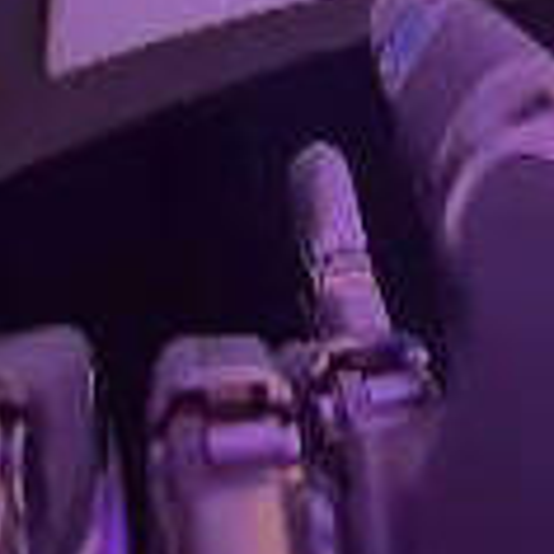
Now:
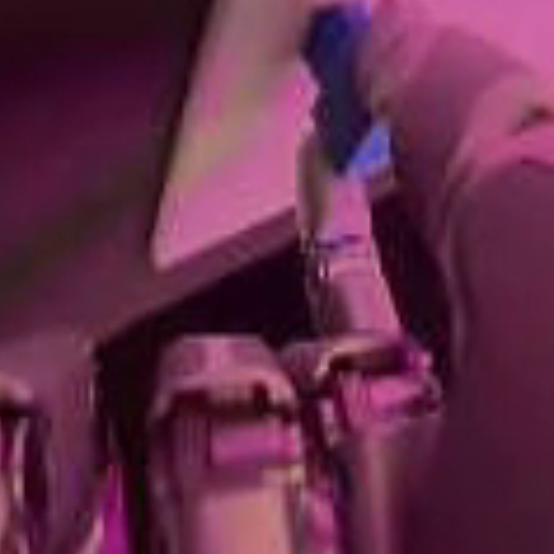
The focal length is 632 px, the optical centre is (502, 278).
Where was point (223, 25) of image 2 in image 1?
out of view
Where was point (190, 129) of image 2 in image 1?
out of view
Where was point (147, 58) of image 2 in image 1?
out of view
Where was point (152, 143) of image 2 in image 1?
out of view
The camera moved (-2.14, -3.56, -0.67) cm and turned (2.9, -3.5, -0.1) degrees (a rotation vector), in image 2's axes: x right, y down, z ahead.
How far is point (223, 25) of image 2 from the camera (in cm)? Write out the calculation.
Match in image 1: out of view, so can't triangulate
Depth by eye: about 10.8 cm
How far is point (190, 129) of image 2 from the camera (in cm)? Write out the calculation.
Match in image 1: out of view, so can't triangulate
Depth by eye: about 13.0 cm
